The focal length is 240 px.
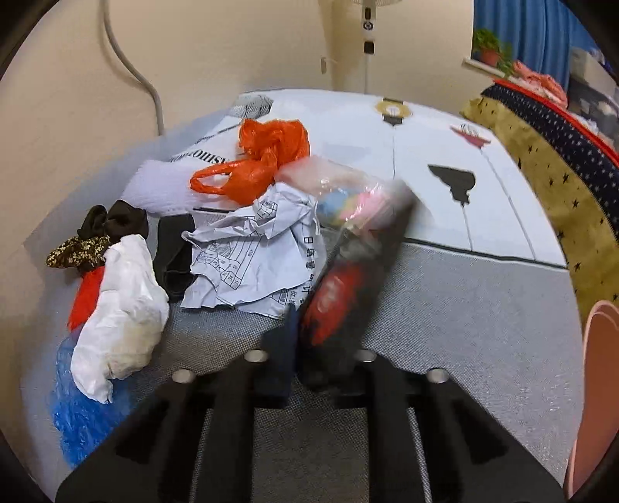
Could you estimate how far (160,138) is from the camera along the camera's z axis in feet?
0.791

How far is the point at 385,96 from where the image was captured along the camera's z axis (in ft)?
3.620

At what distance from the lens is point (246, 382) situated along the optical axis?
65 mm

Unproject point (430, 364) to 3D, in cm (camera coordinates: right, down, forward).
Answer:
(6.4, 5.8, 10.4)

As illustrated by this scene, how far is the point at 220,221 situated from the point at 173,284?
2.00 inches

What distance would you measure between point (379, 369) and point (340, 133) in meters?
0.279

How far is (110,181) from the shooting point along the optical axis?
0.185 meters

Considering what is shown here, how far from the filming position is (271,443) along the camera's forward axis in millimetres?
85

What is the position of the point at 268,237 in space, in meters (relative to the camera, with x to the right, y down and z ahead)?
(-0.024, -0.010, 0.140)

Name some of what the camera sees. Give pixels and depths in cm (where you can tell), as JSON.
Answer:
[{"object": "crumpled paper", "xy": [255, 255], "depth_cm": 13.8}, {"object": "blurred red wrapper", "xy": [337, 298]}]

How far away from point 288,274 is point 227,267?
3.6 centimetres

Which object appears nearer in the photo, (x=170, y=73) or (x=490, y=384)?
(x=490, y=384)

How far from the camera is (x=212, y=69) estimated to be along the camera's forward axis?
28.4cm

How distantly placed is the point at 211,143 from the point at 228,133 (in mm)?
36

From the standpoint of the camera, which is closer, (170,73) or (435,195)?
(435,195)

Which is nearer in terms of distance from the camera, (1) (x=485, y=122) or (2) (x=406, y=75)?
(1) (x=485, y=122)

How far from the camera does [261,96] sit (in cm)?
37.0

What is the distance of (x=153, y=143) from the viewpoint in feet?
0.762
